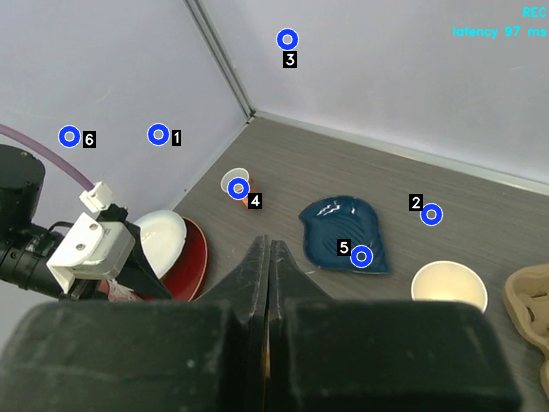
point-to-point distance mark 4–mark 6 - 14.7 in
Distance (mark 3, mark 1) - 15.6 in
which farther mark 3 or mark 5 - mark 3
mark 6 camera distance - 27.9 in
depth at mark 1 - 33.8 in
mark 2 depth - 24.9 in
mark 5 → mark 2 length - 6.2 in
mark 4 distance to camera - 29.4 in
